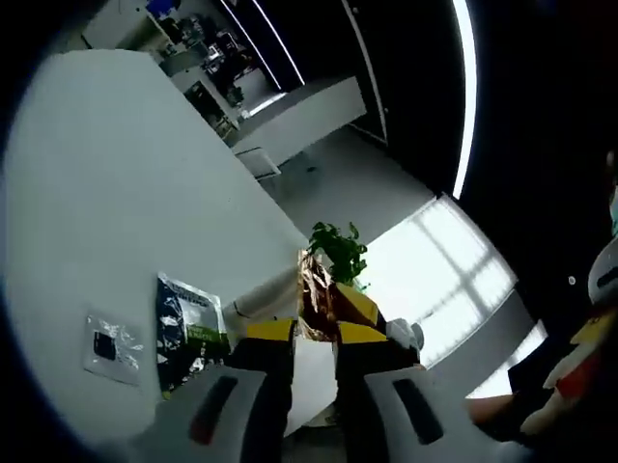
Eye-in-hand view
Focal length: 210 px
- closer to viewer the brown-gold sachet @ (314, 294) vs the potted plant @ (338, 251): the brown-gold sachet
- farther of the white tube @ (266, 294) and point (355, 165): point (355, 165)
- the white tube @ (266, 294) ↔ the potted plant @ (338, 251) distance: 30.1 in
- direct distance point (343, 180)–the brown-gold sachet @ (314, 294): 128.3 in
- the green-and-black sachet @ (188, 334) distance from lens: 7.4 in
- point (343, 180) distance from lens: 127.6 in
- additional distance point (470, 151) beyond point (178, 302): 52.5 in
